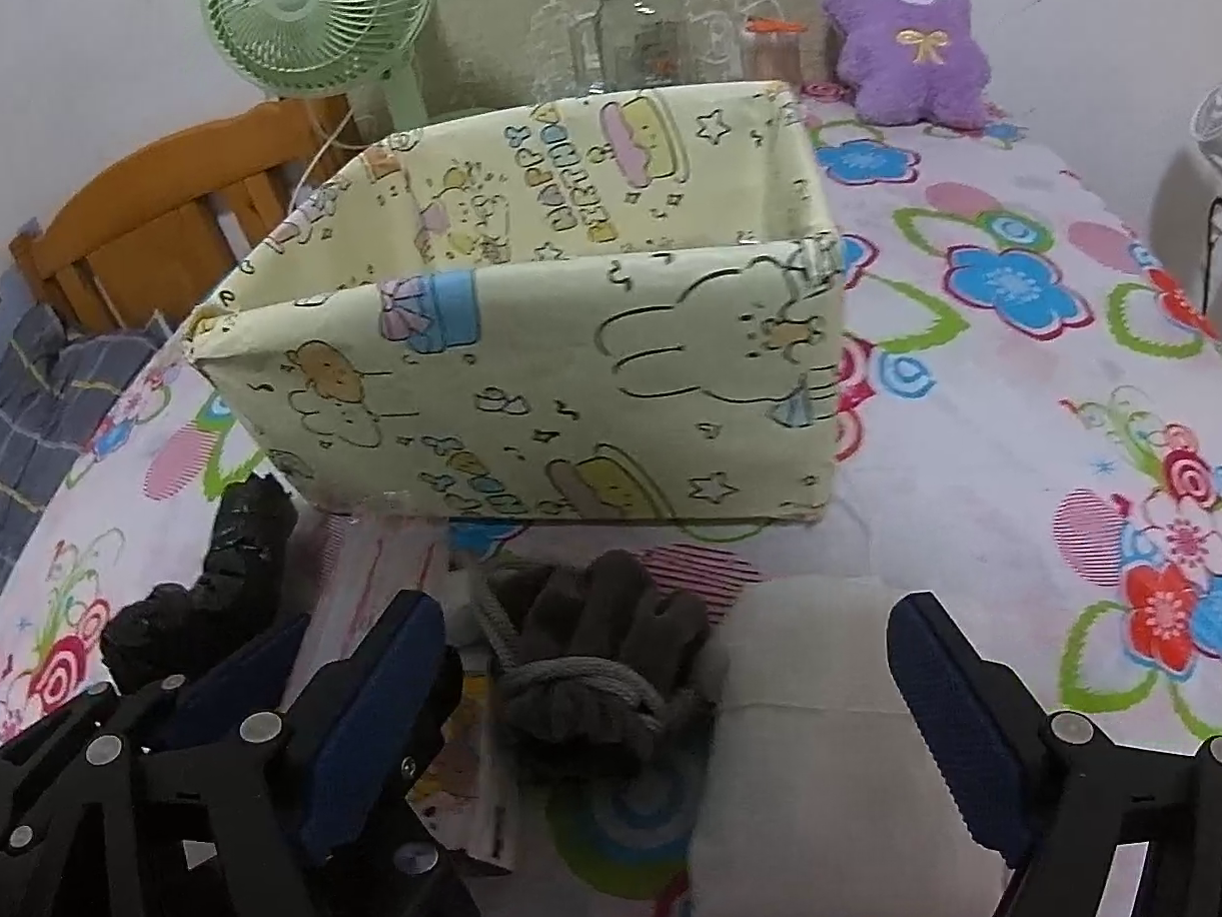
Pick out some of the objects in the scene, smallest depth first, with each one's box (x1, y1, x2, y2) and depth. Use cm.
- gray cloth bundle: [474, 551, 710, 776], 12.8 cm
- yellow fabric storage box: [187, 83, 843, 522], 13.4 cm
- black plastic bag: [100, 477, 297, 694], 15.6 cm
- glass jar: [742, 18, 807, 89], 46.5 cm

